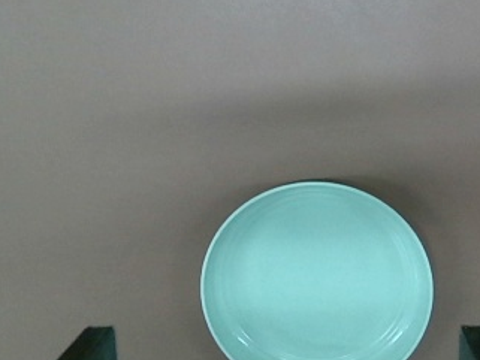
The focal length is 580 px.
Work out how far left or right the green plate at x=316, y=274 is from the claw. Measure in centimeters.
Right by 0.1 centimeters.
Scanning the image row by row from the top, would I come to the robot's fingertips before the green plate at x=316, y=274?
No.
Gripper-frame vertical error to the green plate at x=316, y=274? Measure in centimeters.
Down by 10.3 centimeters.
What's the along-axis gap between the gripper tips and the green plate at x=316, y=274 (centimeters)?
33.6 centimeters.
